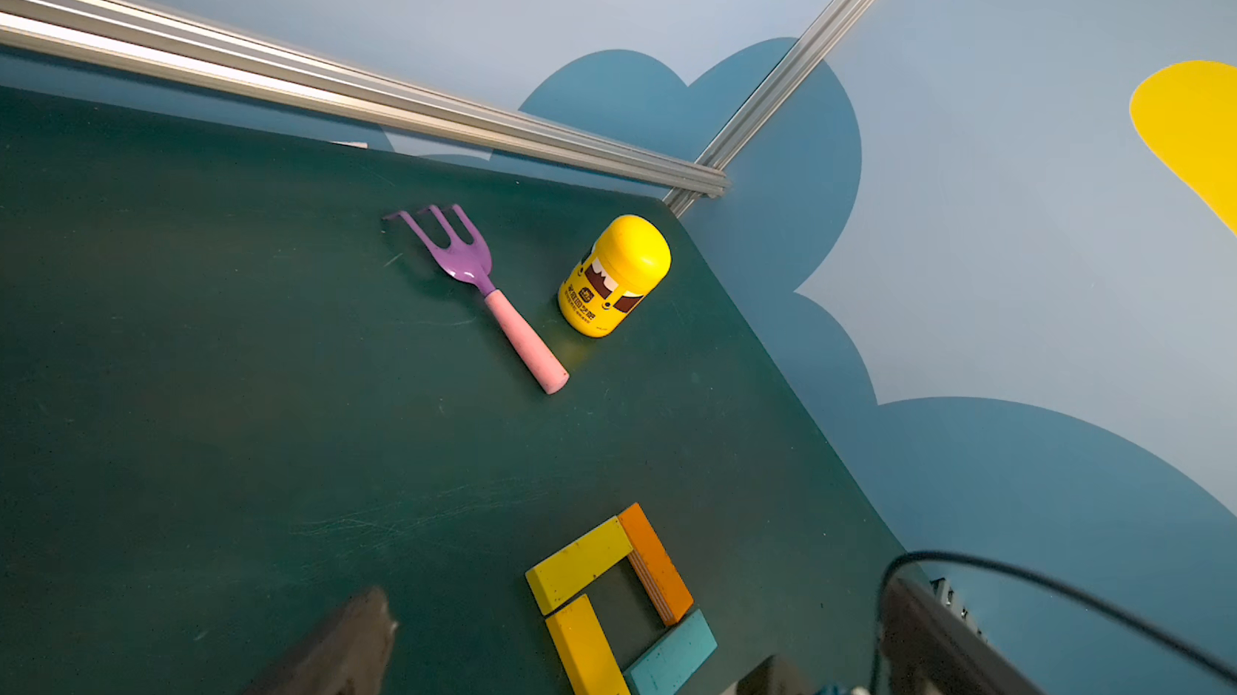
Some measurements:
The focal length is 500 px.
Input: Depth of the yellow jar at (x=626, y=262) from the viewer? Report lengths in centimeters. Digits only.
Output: 45.1
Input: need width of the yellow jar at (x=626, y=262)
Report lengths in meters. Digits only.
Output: 0.064
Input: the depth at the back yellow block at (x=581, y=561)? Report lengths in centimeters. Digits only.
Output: 35.2
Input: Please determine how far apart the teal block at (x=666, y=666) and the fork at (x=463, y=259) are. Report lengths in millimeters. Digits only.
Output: 334
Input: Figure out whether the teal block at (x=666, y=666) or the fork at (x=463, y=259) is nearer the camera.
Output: teal block
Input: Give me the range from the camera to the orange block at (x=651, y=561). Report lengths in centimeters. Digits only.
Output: 39.0
